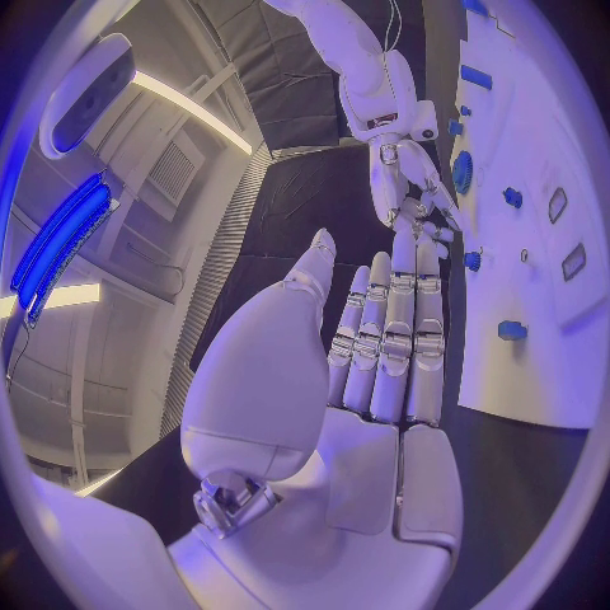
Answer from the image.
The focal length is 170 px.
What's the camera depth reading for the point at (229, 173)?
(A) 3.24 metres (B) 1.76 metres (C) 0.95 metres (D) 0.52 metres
(B) 1.76 metres
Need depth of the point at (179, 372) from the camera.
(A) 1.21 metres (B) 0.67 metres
(A) 1.21 metres
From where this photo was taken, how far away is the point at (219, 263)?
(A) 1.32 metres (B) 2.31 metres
(A) 1.32 metres
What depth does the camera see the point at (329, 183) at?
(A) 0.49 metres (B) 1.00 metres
(B) 1.00 metres
